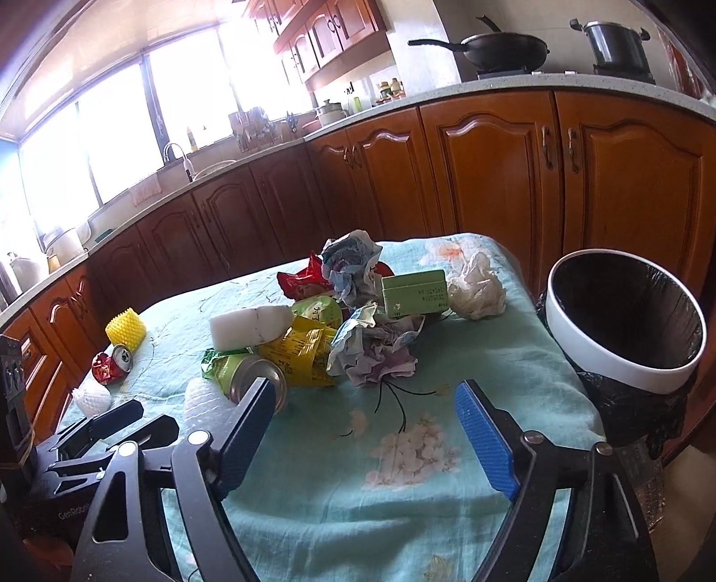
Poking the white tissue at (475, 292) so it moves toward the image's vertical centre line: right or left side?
Right
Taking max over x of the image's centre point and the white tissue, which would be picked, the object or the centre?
The object
